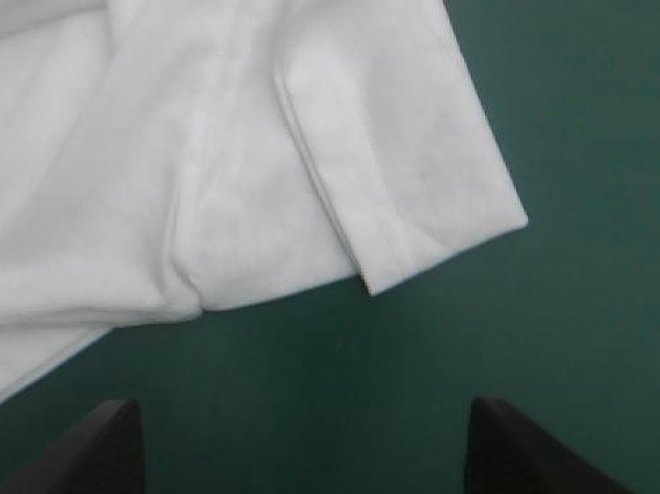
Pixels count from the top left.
### Current distance from fingertips to the T-shirt seen at (399, 175)? Use a full sentence.
Right now, the T-shirt seen at (399, 175) is 148 millimeters from the gripper tips.

